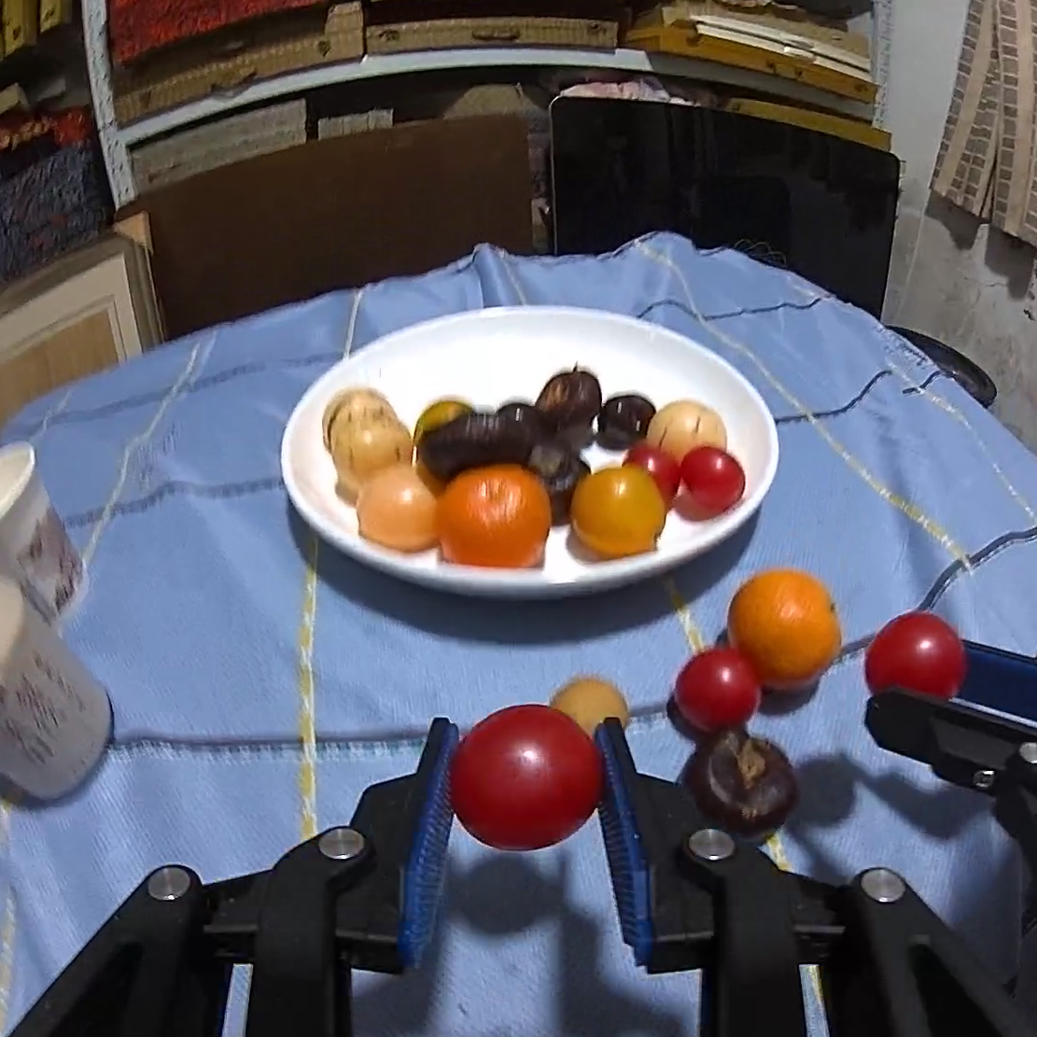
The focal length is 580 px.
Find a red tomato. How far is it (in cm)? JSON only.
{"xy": [524, 774], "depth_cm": 10.0}
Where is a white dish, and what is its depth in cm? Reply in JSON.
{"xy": [487, 357], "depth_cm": 35.9}
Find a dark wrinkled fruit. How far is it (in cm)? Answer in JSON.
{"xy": [742, 778], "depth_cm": 16.4}
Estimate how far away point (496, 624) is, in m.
0.234
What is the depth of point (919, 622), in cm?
12.7
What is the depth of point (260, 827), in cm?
17.8
